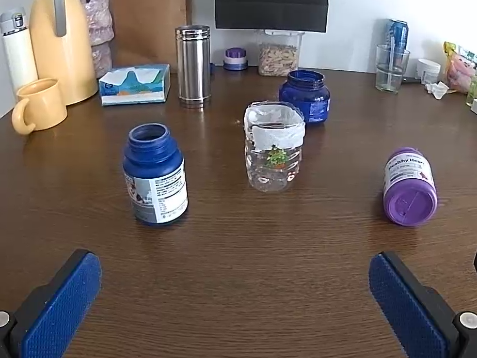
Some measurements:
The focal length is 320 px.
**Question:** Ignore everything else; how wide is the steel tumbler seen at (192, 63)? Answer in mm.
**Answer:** About 59 mm.

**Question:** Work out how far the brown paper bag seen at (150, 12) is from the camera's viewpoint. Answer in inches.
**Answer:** About 27.7 in.

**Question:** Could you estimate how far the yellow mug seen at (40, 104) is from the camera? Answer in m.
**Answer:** About 0.496 m.

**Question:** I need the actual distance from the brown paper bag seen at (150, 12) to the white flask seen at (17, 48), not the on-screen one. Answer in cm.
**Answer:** About 33.7 cm.

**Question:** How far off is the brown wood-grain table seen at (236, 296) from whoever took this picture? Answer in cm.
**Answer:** About 25.7 cm.

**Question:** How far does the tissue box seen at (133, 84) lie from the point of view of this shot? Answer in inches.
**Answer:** About 22.3 in.

